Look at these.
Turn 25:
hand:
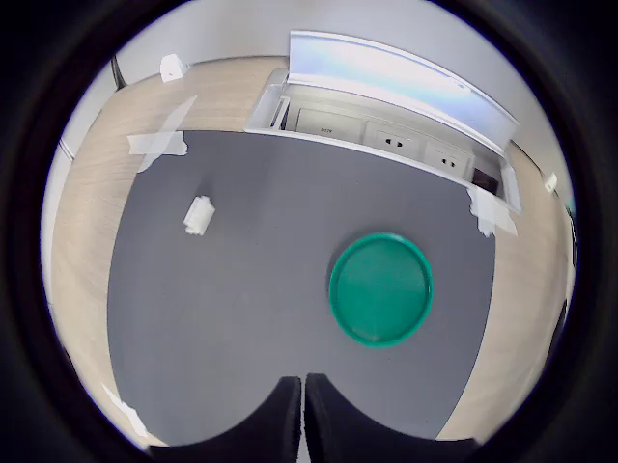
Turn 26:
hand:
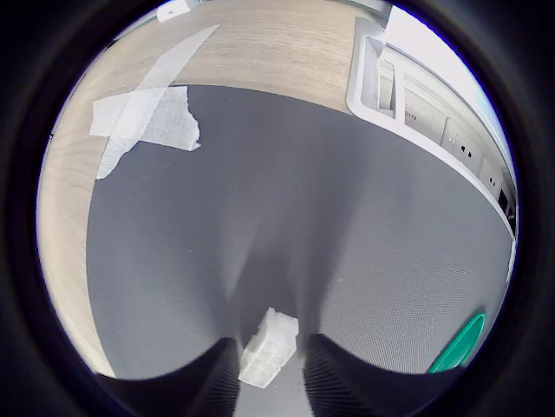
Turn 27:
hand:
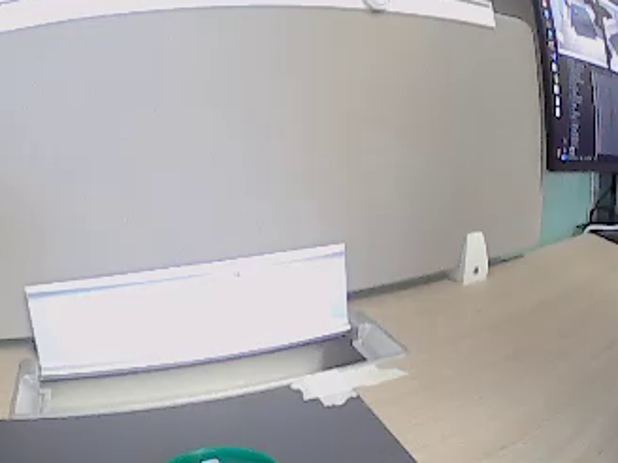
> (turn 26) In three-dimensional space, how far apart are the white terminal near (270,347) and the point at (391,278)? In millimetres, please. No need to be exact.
about 52 mm
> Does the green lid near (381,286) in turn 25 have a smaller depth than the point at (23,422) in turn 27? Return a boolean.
true
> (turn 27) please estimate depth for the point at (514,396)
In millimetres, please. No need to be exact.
about 377 mm
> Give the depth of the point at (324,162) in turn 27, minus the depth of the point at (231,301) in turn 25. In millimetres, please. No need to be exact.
339 mm
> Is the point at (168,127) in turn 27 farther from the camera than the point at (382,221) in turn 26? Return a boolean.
true
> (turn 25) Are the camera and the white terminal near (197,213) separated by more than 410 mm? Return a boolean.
false
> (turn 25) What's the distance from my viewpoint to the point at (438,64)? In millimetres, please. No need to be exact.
about 198 mm
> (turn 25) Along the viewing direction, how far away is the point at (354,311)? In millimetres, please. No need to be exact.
about 201 mm
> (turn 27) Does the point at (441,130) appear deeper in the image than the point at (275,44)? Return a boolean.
true
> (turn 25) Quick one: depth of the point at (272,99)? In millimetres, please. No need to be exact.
about 261 mm
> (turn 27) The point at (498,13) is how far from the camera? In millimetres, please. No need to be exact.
about 619 mm
